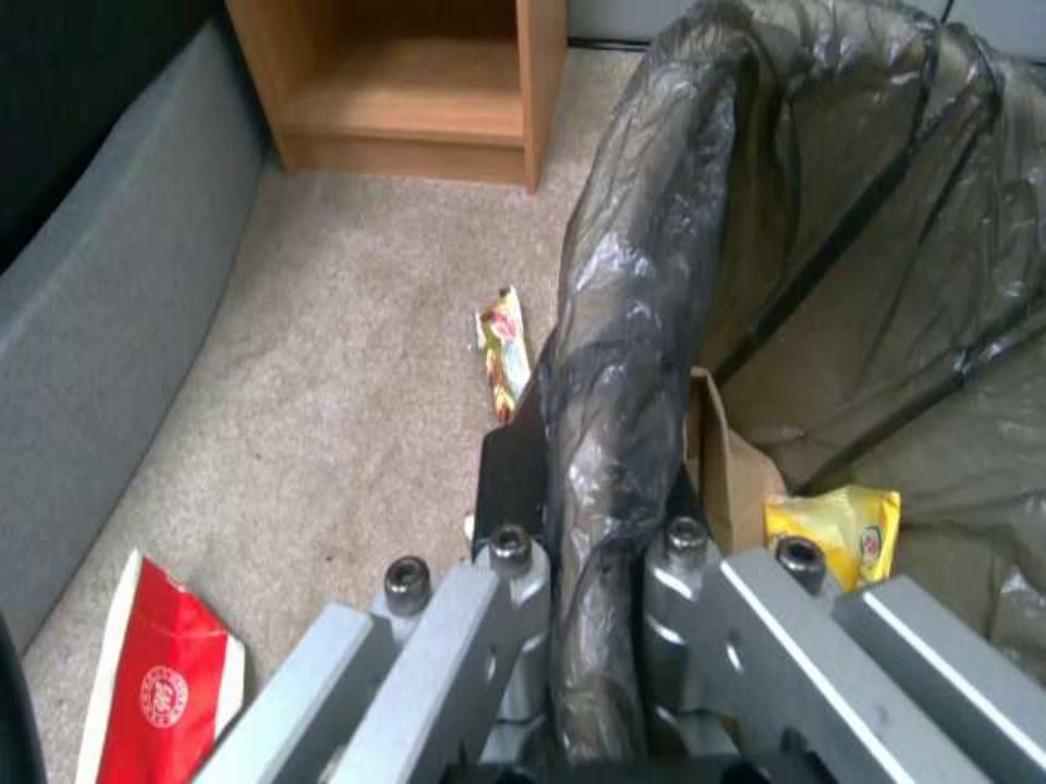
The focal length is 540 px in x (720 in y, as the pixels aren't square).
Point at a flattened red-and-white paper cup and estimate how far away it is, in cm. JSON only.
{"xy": [158, 676], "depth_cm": 49.0}
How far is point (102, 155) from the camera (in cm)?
56.6
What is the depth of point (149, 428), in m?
0.63
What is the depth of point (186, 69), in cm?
64.3
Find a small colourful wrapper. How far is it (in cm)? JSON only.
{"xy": [502, 352], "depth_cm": 60.1}
